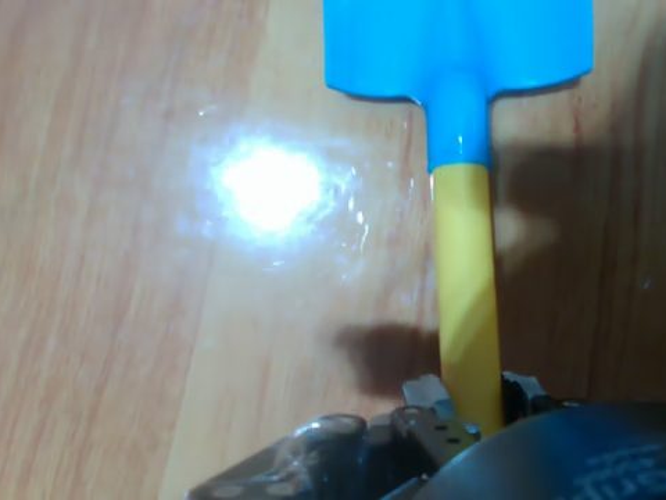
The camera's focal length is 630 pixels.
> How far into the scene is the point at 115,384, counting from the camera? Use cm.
28.2
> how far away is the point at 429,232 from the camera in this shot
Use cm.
26.8
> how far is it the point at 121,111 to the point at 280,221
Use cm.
8.1
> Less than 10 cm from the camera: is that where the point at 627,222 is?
no
